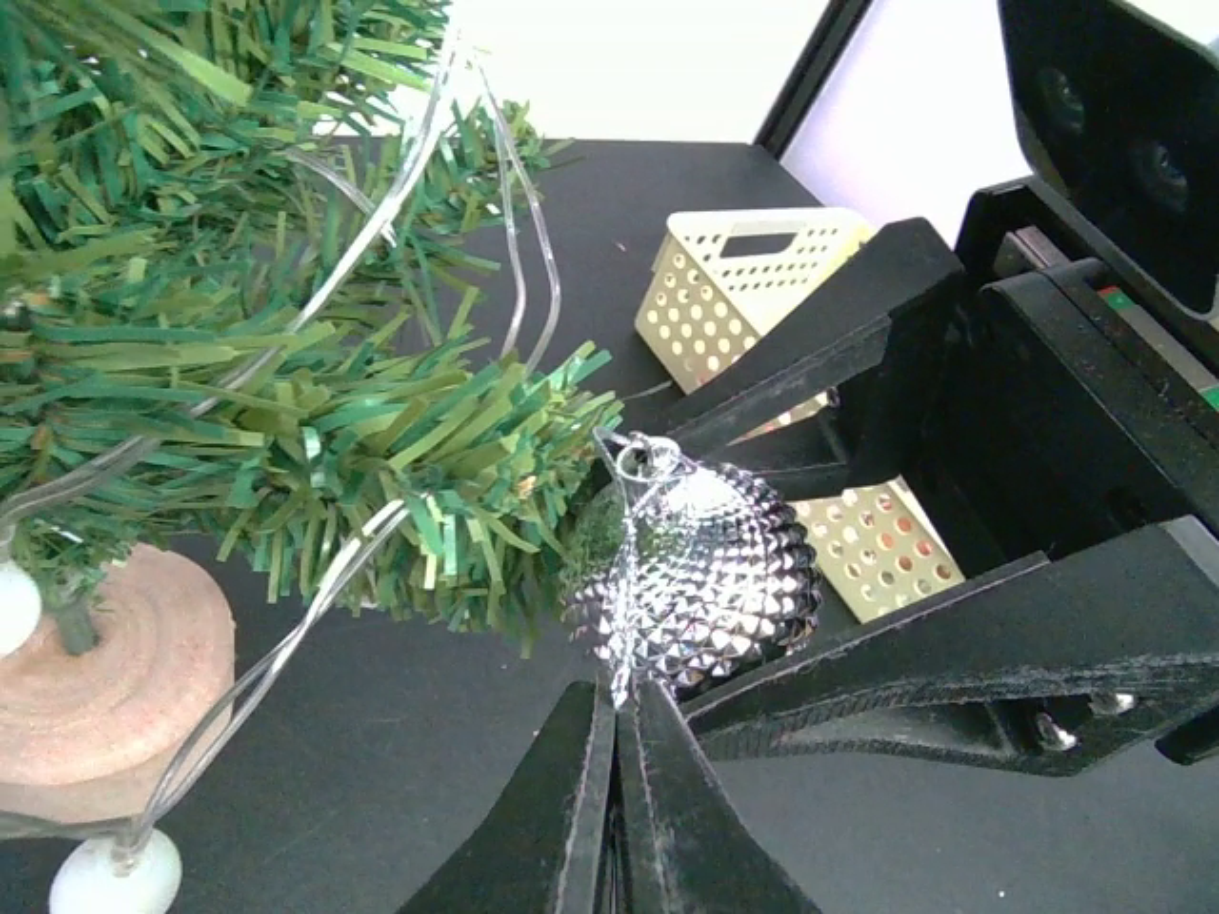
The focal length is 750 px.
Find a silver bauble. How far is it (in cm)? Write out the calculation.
Position in the image: (692, 576)
Opposite edges: (625, 439), (732, 675)
Span in the image = sqrt((732 - 625)**2 + (675 - 439)**2) = 259 px
Physical span ~ 4.3 cm
Depth = focal length * physical span / span in the image = 750 * 4.3 / 259 = 12.5 cm
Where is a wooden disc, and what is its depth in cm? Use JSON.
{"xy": [96, 724], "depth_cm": 21.9}
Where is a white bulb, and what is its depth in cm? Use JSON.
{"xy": [86, 886], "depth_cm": 21.4}
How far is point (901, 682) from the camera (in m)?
0.10
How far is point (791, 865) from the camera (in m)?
0.32
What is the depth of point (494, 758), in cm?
30.2
